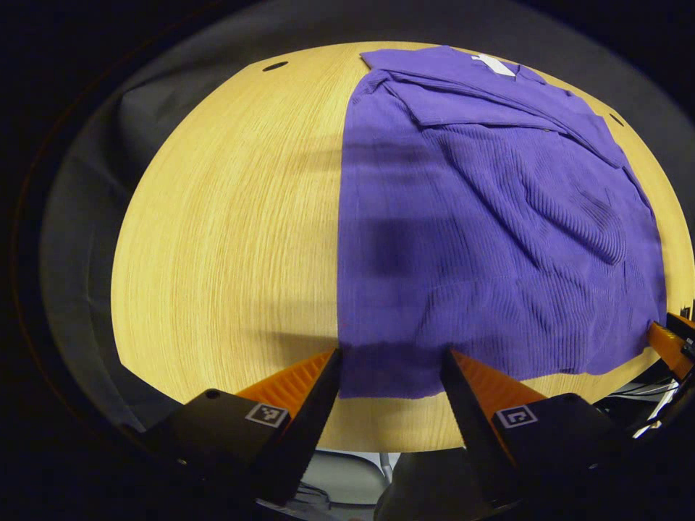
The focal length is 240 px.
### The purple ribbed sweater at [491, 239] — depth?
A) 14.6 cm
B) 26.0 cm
A)

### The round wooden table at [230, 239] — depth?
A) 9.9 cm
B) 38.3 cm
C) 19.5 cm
C)

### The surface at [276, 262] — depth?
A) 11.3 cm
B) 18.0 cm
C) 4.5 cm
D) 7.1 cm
B)

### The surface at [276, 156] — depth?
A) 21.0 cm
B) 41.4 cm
A)

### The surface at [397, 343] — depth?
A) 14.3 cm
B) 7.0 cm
A)

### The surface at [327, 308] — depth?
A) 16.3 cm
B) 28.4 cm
A)

